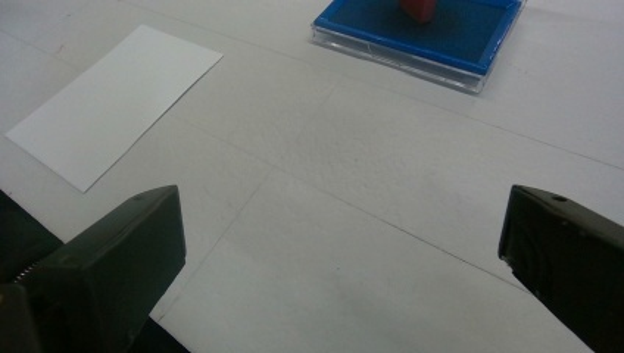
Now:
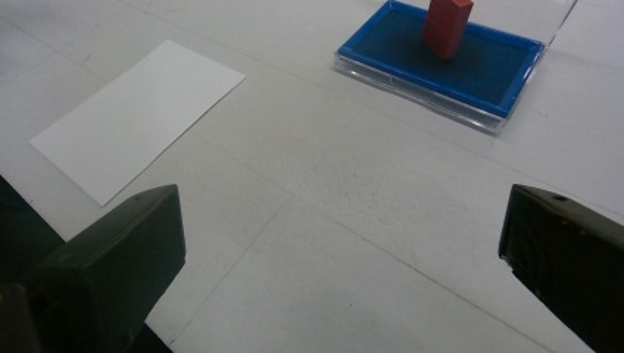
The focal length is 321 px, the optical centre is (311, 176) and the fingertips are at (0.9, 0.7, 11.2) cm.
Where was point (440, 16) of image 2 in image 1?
out of view
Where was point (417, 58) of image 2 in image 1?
[394, 23]
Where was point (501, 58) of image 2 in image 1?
[478, 17]
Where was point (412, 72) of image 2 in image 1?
[390, 38]
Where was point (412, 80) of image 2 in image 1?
[391, 45]
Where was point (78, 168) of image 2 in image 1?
[57, 157]
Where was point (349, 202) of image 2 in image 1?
[332, 169]
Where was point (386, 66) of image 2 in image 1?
[363, 34]
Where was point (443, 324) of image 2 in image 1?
[431, 279]
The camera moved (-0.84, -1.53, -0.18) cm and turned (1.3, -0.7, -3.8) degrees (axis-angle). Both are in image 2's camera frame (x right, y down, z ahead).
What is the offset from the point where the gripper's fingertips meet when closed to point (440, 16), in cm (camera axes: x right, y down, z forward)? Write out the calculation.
Same point in image 1: out of view, so can't triangulate
Depth ≈ 22.3 cm
Right of the camera ≈ 9.1 cm
Down from the camera ≈ -11.2 cm
From the fingertips = (right, down, depth) - fingertips = (9.1, -11.2, 22.3) - (0.9, 0.7, 11.2) = (8.2, -11.9, 11.1) cm
Would the fingertips close on that exact spot? no
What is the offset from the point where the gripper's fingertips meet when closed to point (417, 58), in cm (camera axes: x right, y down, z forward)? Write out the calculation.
Same point in image 1: (394, 23)
Lens distortion: small
Without the rotation = (394, 23) rotated by (-1.3, 0.7, 3.8) degrees = (407, 37)
Disparity in y = 37 - 58 = -21 px
Pixels from centre = 37 - 176 = -139 px
Depth = (focal length · move down - pixels from centre · move ahead) / disparity = (321 · (-1.53) - (-139) · (-0.18)) / (-21) = (-491.13 - 25.02) / (-21) = -516.15 / (-21) = 24.6 cm
Right of the camera = (x - centre x) · depth / focal length = (417 - 311) · 24.6 / 321 = 8.1 cm
Down from the camera = (y - centre y) · depth / focal length = (58 - 176) · 24.6 / 321 = -9.0 cm
From the fingertips = (right, down, depth) - fingertips = (8.1, -9.0, 24.6) - (0.9, 0.7, 11.2) = (7.2, -9.7, 13.4) cm
Would the fingertips close on that exact spot? no
